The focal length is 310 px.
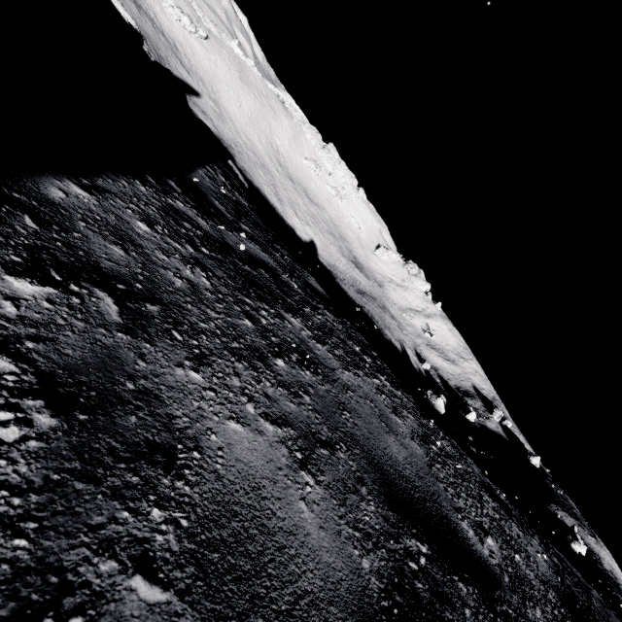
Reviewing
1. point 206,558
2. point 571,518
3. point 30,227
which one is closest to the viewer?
point 206,558

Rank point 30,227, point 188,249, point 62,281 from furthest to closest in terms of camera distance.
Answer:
point 188,249 > point 30,227 > point 62,281

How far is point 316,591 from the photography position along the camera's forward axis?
1.04 m

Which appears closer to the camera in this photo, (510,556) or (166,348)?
(166,348)

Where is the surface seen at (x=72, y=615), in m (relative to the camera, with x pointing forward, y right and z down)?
(0.61, -0.47, 0.60)

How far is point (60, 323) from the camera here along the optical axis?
3.47 ft

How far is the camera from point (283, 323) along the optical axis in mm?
2629

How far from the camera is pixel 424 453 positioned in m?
2.92

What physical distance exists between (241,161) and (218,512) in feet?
287

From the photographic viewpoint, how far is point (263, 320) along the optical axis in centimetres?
237

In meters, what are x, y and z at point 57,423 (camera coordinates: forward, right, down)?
(0.83, -0.68, 0.30)

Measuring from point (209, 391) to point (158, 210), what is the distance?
169 cm

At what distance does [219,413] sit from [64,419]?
55 centimetres

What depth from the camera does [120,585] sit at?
2.27 feet

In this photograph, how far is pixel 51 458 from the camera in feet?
2.52

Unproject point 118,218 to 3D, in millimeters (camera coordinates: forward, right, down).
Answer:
(1854, -1150, -553)

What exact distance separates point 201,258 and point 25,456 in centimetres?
178

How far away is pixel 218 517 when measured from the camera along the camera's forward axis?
98 centimetres

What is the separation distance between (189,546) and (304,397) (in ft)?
3.76

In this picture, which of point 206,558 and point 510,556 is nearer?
point 206,558

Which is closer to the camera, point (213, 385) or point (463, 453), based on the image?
point (213, 385)

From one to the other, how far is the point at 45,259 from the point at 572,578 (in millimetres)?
6711

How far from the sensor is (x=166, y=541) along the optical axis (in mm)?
822
